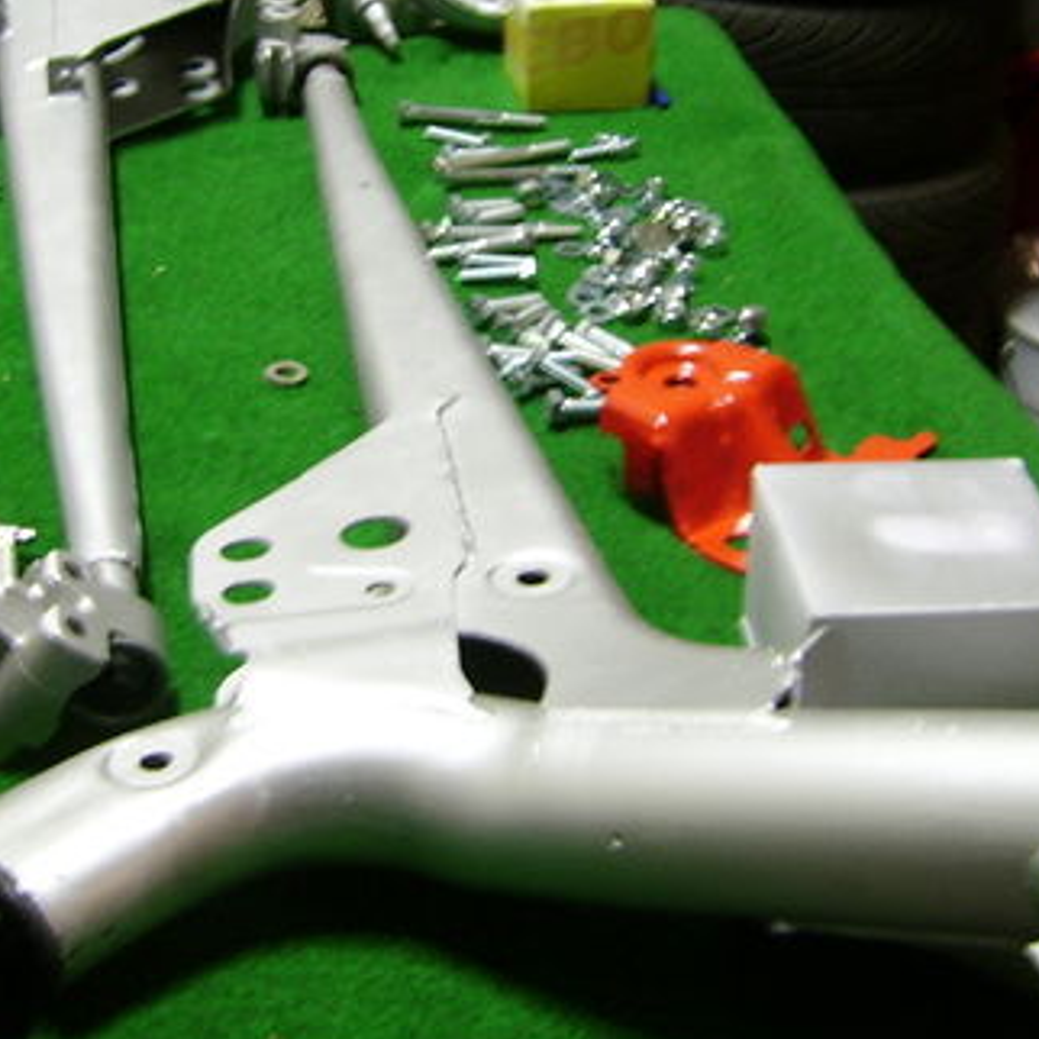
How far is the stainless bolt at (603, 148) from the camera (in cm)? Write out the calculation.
Edge pixels: (570, 151), (639, 143)
Actual size ≈ 5.1 cm
Size in pixels = √((639 - 570)² + (151 - 143)²) = 69 px
Focal length ≈ 2090 px
Depth = focal length × actual size / size in pixels = 2090 × 5.1 / 69 = 154.5 cm
